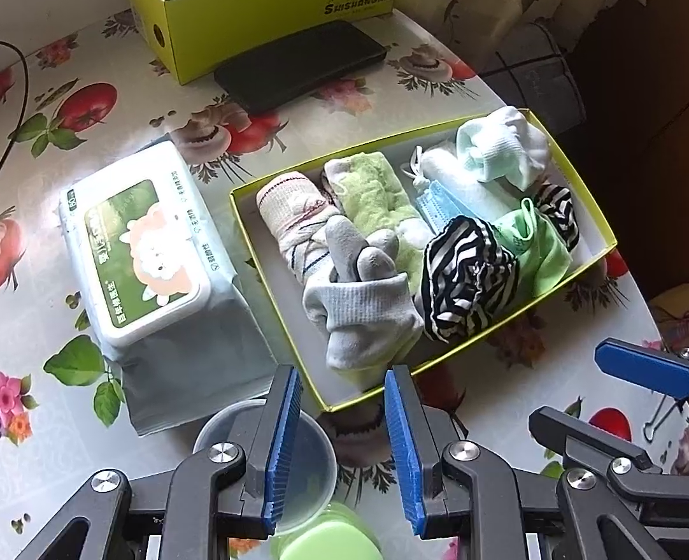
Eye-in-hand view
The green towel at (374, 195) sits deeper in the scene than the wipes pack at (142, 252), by 2.2 inches.
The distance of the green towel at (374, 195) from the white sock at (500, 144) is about 4.0 inches.
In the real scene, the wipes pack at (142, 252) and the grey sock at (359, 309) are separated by 4.7 inches, point to point.
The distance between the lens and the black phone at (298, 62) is 13.0 inches.
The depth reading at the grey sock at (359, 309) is 8.0 inches.
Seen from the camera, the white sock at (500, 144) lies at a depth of 9.9 inches.
